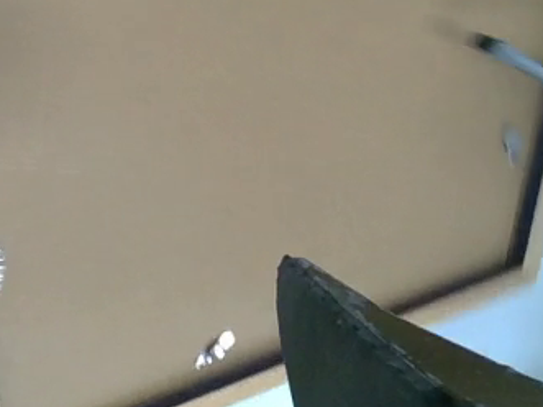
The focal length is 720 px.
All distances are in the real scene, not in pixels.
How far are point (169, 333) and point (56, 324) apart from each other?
0.061 m

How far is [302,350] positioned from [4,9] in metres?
0.166

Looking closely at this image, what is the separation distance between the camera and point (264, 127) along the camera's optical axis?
1.034 ft

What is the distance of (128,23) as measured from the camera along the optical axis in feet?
0.845

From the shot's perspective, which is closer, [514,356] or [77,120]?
[77,120]

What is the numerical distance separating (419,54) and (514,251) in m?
0.168

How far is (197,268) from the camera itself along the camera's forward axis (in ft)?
1.091

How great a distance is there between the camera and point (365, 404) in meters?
0.101

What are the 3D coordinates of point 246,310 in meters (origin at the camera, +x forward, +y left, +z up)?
(0.364, 0.015, -0.054)

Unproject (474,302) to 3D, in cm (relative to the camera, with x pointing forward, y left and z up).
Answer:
(45.5, -11.5, -5.8)

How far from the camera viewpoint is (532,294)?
1.692ft

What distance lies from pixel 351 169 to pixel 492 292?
6.13 inches

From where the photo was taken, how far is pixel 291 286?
14.1 centimetres

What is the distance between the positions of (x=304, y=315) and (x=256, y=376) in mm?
260

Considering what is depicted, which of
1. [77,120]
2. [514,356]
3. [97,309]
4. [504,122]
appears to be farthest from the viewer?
[514,356]

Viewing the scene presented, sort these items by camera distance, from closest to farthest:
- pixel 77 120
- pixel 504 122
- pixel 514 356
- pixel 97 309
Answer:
1. pixel 77 120
2. pixel 97 309
3. pixel 504 122
4. pixel 514 356

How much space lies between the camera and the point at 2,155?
0.828ft

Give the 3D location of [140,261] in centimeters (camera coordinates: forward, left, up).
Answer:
(31.2, 6.0, -2.6)

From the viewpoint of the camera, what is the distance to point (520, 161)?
1.381 feet

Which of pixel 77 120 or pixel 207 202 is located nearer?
pixel 77 120

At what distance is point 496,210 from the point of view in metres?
0.432

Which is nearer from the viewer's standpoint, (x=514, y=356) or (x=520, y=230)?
(x=520, y=230)

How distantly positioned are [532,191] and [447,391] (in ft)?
1.226
